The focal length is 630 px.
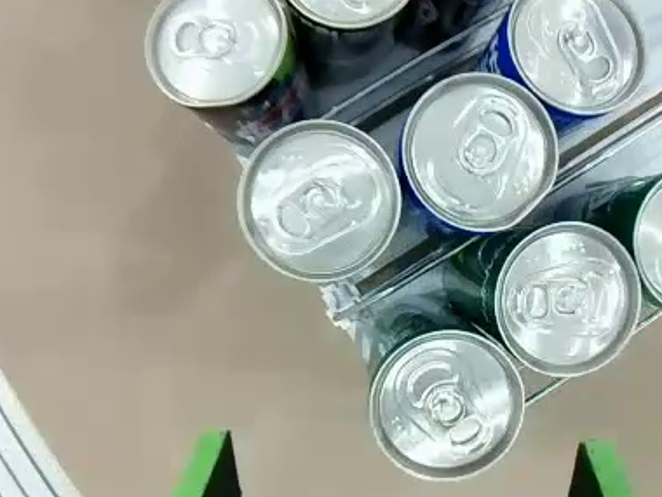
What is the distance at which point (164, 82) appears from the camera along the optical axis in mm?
214

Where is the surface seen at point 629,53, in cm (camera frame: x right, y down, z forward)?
(10.3, -7.0, 19.6)

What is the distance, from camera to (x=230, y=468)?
0.136 metres

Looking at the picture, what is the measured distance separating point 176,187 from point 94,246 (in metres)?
0.060

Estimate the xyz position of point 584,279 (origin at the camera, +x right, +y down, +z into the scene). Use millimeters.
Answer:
(83, 10, 195)

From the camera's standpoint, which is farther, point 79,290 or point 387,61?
point 79,290

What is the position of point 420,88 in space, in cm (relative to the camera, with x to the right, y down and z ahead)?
(4.7, -8.5, 32.4)

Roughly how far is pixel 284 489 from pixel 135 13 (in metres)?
0.291

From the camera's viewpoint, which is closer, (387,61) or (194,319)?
(387,61)

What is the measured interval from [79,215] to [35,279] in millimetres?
49

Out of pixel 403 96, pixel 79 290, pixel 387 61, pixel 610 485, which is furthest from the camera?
pixel 79 290

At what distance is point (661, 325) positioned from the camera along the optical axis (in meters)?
0.330

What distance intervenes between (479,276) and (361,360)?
112 millimetres

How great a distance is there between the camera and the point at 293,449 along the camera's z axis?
34.4 centimetres

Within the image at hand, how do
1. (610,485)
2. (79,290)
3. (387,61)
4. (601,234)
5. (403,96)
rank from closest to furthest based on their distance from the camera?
(610,485) < (601,234) < (387,61) < (403,96) < (79,290)

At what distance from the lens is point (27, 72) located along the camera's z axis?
0.347 metres

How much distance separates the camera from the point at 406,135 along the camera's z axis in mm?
196

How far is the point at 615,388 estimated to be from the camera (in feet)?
1.091

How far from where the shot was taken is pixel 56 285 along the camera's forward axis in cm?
35.0

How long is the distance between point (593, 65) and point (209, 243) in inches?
8.79

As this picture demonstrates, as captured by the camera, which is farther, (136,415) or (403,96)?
(136,415)

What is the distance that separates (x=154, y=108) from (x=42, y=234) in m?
0.100

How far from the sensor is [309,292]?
34.1 cm
